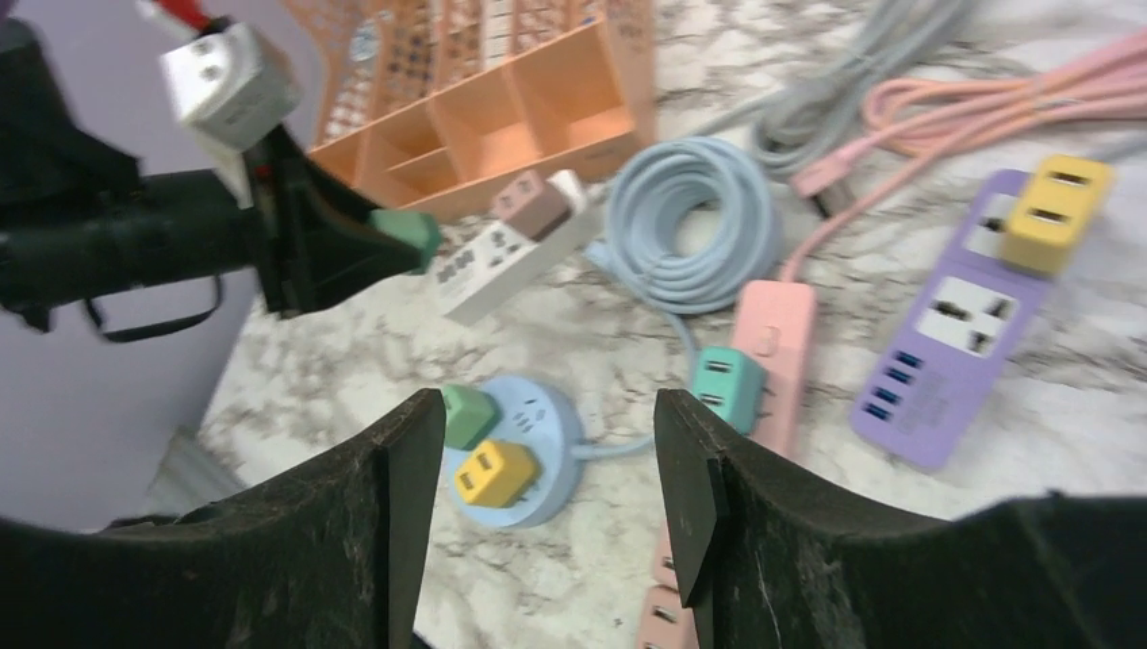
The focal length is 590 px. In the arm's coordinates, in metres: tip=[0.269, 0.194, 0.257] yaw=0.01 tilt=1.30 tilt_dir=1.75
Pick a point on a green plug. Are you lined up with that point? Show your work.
Green plug: pixel (411, 226)
Spot straight below the gripper: (780, 488)
Offset right in the picture ≈ -0.185 m
Offset up in the picture ≈ 0.169 m
Picture right, in the arm's axes = (cos(yaw), sin(yaw)) = (cos(0.01), sin(0.01)) = (1.000, 0.010)
Picture up, in the arm's axes = (-sin(yaw), cos(yaw)) = (-0.010, 1.000)
Move = offset right × picture right + offset up × picture up = -0.185 × (1.000, 0.010) + 0.169 × (-0.010, 1.000) = (-0.187, 0.167) m
Target = tip + move = (0.269, 0.194) + (-0.187, 0.167) = (0.082, 0.361) m
Distance to move = √((-0.187)² + 0.167²) = 0.251 m
Lined up (within 0.02 m)? 0.251 ≥ 0.02, so no
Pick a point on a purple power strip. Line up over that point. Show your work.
Purple power strip: pixel (977, 303)
Spot straight below the gripper: (780, 488)
Offset right in the picture ≈ 0.115 m
Offset up in the picture ≈ 0.079 m
Picture right, in the arm's axes = (cos(yaw), sin(yaw)) = (cos(0.01), sin(0.01)) = (1.000, 0.010)
Picture up, in the arm's axes = (-sin(yaw), cos(yaw)) = (-0.010, 1.000)
Move = offset right × picture right + offset up × picture up = 0.115 × (1.000, 0.010) + 0.079 × (-0.010, 1.000) = (0.114, 0.080) m
Target = tip + move = (0.269, 0.194) + (0.114, 0.080) = (0.383, 0.274) m
Distance to move = √(0.114² + 0.080²) = 0.139 m
Lined up to begin with (within 0.02 m)? 0.139 ≥ 0.02, so no
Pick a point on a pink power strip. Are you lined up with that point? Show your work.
Pink power strip: pixel (778, 303)
Spot straight below the gripper: (780, 488)
Offset right in the picture ≈ 0.019 m
Offset up in the picture ≈ 0.102 m
Picture right, in the arm's axes = (cos(yaw), sin(yaw)) = (cos(0.01), sin(0.01)) = (1.000, 0.010)
Picture up, in the arm's axes = (-sin(yaw), cos(yaw)) = (-0.010, 1.000)
Move = offset right × picture right + offset up × picture up = 0.019 × (1.000, 0.010) + 0.102 × (-0.010, 1.000) = (0.018, 0.102) m
Target = tip + move = (0.269, 0.194) + (0.018, 0.102) = (0.287, 0.296) m
Distance to move = √(0.018² + 0.102²) = 0.104 m
Lined up (within 0.02 m)? 0.104 ≥ 0.02, so no
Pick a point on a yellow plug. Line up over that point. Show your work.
Yellow plug: pixel (1065, 192)
Spot straight below the gripper: (780, 488)
Offset right in the picture ≈ 0.151 m
Offset up in the picture ≈ 0.104 m
Picture right, in the arm's axes = (cos(yaw), sin(yaw)) = (cos(0.01), sin(0.01)) = (1.000, 0.010)
Picture up, in the arm's axes = (-sin(yaw), cos(yaw)) = (-0.010, 1.000)
Move = offset right × picture right + offset up × picture up = 0.151 × (1.000, 0.010) + 0.104 × (-0.010, 1.000) = (0.150, 0.106) m
Target = tip + move = (0.269, 0.194) + (0.150, 0.106) = (0.419, 0.300) m
Distance to move = √(0.150² + 0.106²) = 0.184 m
Lined up to begin with (within 0.02 m)? 0.184 ≥ 0.02, so no
